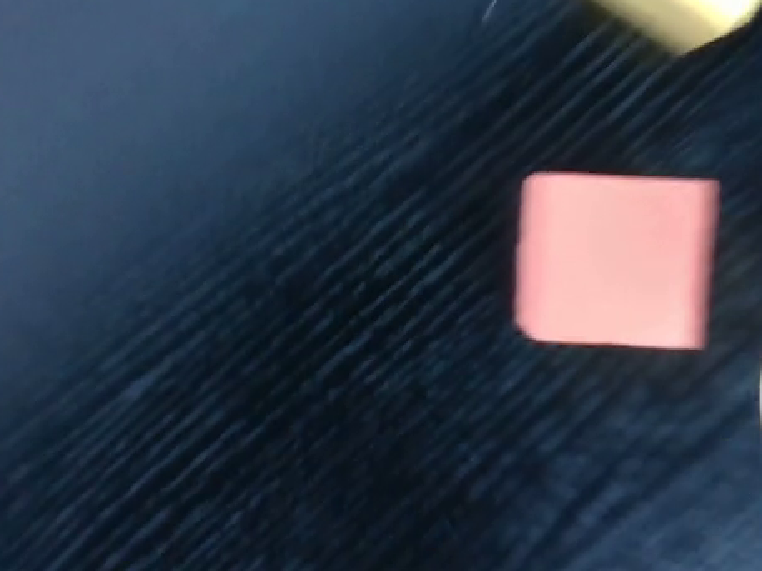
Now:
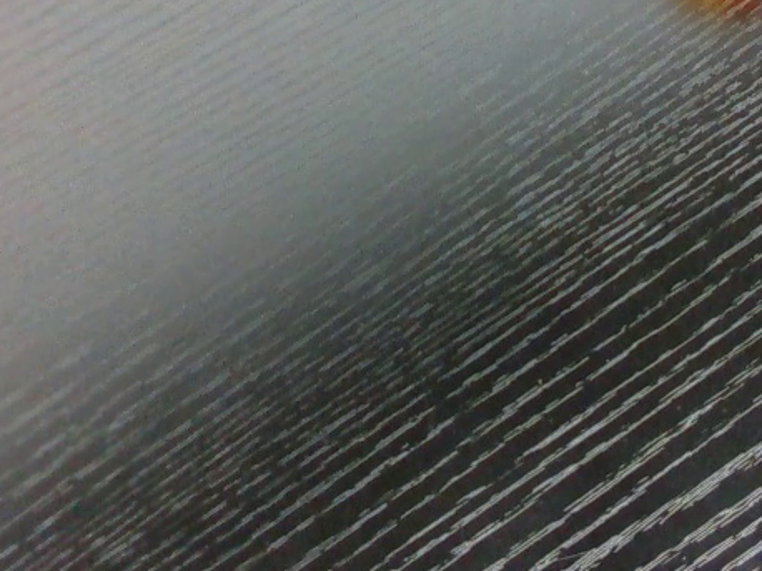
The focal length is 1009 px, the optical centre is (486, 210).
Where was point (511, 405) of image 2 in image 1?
out of view
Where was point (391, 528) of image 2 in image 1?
on the gripper
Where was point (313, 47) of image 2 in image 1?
out of view
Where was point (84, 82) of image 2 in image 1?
out of view
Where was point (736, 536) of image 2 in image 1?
out of view
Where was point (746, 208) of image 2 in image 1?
out of view
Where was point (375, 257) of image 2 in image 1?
out of view
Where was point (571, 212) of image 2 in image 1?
out of view
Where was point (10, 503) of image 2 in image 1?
out of view
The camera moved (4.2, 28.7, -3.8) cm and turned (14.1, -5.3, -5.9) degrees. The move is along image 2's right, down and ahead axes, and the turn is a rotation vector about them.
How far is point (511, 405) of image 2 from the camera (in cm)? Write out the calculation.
Same point in image 1: out of view, so can't triangulate
Depth ≈ 21.5 cm
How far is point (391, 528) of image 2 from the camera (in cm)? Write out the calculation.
Same point in image 1: it moves with the camera, so can't triangulate
Depth ≈ 8.5 cm
